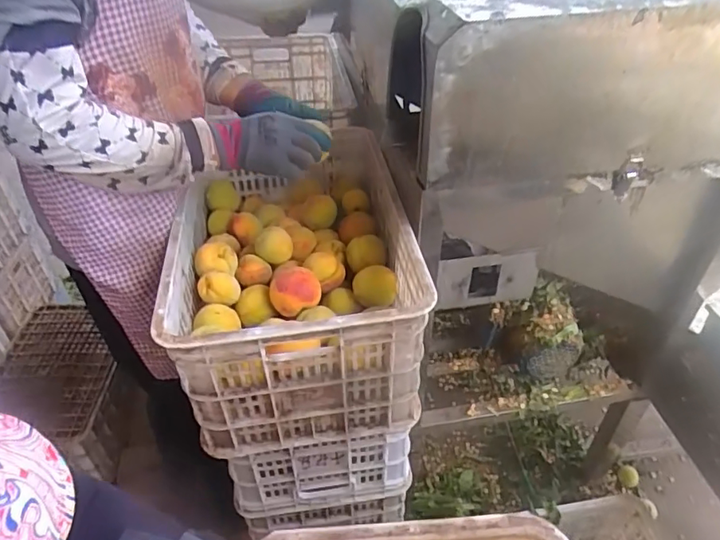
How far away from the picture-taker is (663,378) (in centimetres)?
129.0

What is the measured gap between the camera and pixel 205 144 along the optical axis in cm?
68.2

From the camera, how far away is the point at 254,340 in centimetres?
62.8

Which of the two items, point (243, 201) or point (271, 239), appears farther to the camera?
point (243, 201)

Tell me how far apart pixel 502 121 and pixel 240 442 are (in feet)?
2.031

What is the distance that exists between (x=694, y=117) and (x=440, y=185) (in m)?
0.428

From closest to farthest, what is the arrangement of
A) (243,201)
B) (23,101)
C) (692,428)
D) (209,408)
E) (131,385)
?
(23,101) < (209,408) < (243,201) < (692,428) < (131,385)

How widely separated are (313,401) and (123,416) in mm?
955

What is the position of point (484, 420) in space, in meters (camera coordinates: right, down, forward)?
(0.274, 0.331, 1.144)

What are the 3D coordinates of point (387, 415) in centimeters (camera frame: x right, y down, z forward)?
(4.2, 22.0, 78.7)

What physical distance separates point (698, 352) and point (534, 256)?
0.636 metres

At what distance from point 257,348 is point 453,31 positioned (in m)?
0.472

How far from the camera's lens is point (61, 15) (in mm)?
610

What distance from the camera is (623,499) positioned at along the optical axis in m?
1.217

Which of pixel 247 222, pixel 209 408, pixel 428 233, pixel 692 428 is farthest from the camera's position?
pixel 692 428

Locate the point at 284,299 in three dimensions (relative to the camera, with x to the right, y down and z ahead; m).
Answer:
(-0.110, 0.042, 0.758)

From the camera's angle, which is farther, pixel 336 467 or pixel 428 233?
pixel 336 467

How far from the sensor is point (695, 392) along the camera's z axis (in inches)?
49.73

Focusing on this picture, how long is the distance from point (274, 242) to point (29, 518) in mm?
609

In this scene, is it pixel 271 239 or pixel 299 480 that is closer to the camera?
pixel 271 239

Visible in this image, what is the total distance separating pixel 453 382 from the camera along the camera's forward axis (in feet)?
5.804

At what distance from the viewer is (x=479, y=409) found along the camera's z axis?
1147 mm

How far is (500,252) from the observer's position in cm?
89.9
